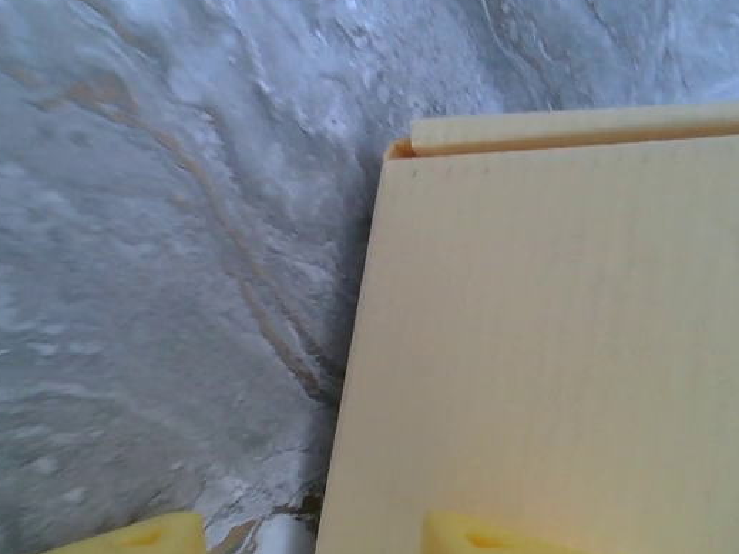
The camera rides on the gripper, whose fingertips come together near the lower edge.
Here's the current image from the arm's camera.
Gripper aimed at the box at pixel 554,346, within 0.029 metres? Return a boolean. false
Depth estimate for the box at pixel 554,346, please. Roughly is fine. around 0.09 metres
